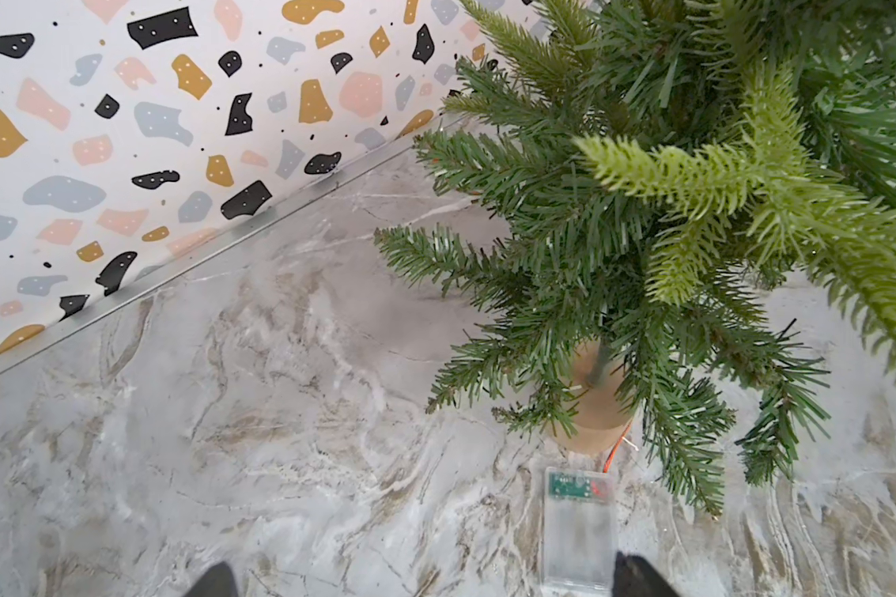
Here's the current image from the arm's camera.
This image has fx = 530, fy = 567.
Q1. In gripper terms, how much left/right and up/down until the tool tip points at the tree @ <711, 149>? (in inches) No need to be exact. Format: JSON Use signs: + is left and up.
A1. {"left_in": -3, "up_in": 2}

Q2. The tree @ <711, 149>: how far in front of the fingers, along the direction the hand points? (in inches) No need to be exact. Format: JSON
A2. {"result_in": 4}

